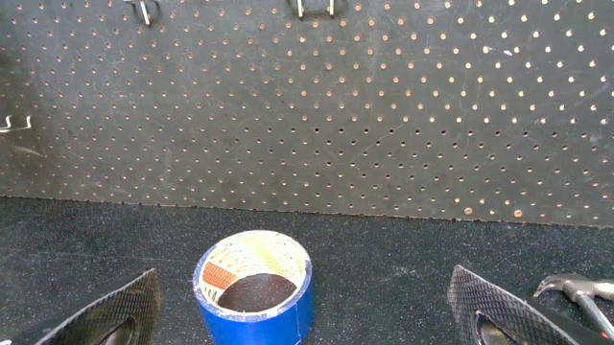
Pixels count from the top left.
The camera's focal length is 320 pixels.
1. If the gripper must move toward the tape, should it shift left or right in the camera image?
left
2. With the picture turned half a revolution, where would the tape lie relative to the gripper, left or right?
right
